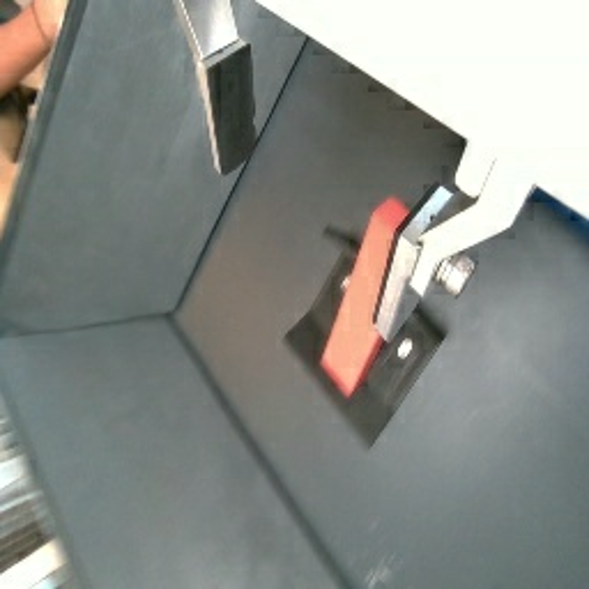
Distance of the surface at <314, 399> from the lens? Answer in a sentence. The estimated depth of the surface at <314, 399> from the camera is 406 millimeters.
Could you estimate how far the surface at <192, 445> is from the camera? Answer in a sentence. The camera is separated from the surface at <192, 445> by 435 millimeters.
Looking at this photo, what's the depth of the surface at <19, 399>? Answer in a sentence. The camera sees the surface at <19, 399> at a depth of 445 millimeters.
